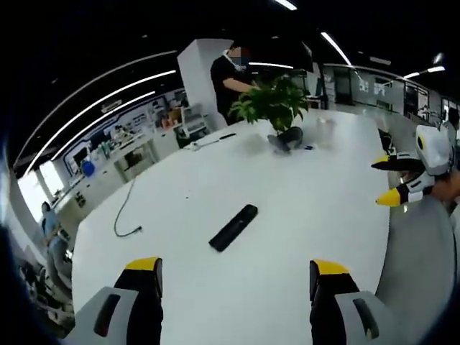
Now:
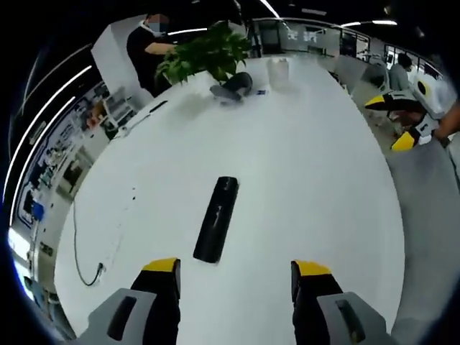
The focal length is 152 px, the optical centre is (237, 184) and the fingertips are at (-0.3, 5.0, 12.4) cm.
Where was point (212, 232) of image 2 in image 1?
[230, 233]
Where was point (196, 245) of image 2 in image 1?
[215, 236]
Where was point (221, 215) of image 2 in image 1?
[239, 225]
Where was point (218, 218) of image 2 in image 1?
[237, 226]
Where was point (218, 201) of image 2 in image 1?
[241, 217]
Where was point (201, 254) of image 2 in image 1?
[215, 243]
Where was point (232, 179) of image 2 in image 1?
[255, 207]
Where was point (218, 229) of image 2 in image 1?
[233, 233]
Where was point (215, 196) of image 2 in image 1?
[240, 214]
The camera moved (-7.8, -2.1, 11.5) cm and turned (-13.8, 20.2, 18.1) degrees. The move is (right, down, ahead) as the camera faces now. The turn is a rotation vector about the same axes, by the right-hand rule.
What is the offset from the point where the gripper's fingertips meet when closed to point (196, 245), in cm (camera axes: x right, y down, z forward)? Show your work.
Same point in image 1: (215, 236)
Lens distortion: small
Without the rotation = (215, 236) rotated by (13.8, -20.2, -18.1) degrees = (172, 214)
Parallax in y = 214 − 245 = -31 px
Pixels from centre = 214 − 184 = 30 px
Depth = (focal length × move down − pixels from centre × move ahead) ÷ parallax = (152 × (-2.1) − 30 × 11.5) ÷ (-31) = (-319.2 − 345) ÷ (-31) = -664.2 ÷ (-31) = 21.4 cm
Right of the camera ≈ -6.3 cm
Down from the camera ≈ 9.3 cm
Offset = (right, down, depth) − fingertips = (-6.3, 9.3, 21.4) − (-0.3, 5.0, 12.4) = (-6.0, 4.3, 9.0) cm
If I closed now, would that point be between the fingertips? no
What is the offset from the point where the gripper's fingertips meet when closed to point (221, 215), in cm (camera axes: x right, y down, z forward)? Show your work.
Same point in image 1: (239, 225)
Lens distortion: small
Without the rotation = (239, 225) rotated by (13.8, -20.2, -18.1) degrees = (192, 195)
Parallax in x = 192 − 221 = -29 px
Pixels from centre = 192 − 237 = -45 px
Depth = (focal length × move right − pixels from centre × move ahead) ÷ parallax = (152 × (-7.8) − (-45) × 11.5) ÷ (-29) = (-1185.6 − (-517.5)) ÷ (-29) = -668.1 ÷ (-29) = 23.0 cm
Right of the camera ≈ -2.6 cm
Down from the camera ≈ 4.8 cm
Offset = (right, down, depth) − fingertips = (-2.6, 4.8, 23.0) − (-0.3, 5.0, 12.4) = (-2.3, -0.2, 10.6) cm
If I closed now, would that point be between the fingertips? no
